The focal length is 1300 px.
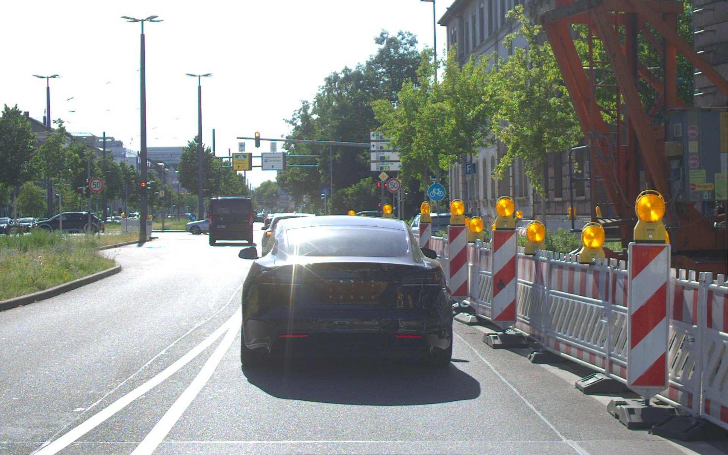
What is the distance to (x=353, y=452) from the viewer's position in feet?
27.1

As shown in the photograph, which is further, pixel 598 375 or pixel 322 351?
pixel 598 375

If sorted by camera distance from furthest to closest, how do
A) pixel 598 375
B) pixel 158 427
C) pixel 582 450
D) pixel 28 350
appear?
pixel 28 350, pixel 598 375, pixel 158 427, pixel 582 450

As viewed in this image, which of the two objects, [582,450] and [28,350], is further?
[28,350]

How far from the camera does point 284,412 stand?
32.7 ft

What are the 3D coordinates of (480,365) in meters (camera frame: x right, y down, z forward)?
(1.17, 1.40, 12.85)

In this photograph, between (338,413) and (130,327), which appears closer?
(338,413)

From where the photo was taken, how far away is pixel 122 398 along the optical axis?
33.9 ft

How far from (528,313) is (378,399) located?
4.50 metres

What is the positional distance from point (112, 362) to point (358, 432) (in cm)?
436

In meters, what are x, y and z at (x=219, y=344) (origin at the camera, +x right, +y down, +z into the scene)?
(-1.59, 1.36, 14.53)

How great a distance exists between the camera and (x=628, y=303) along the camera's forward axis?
9.86 m

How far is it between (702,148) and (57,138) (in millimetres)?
48485

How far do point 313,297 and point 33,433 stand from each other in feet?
10.0

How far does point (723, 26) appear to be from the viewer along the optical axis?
55.6 ft

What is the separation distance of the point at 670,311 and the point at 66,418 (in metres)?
4.39

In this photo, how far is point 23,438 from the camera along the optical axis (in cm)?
854

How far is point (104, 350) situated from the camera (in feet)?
45.0

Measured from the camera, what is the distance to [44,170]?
5020cm

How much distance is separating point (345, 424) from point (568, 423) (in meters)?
1.65

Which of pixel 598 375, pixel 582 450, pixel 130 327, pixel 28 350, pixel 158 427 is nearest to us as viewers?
pixel 582 450

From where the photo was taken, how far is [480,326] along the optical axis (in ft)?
56.1

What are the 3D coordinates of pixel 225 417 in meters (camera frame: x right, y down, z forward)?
(-1.01, 1.42, 9.57)
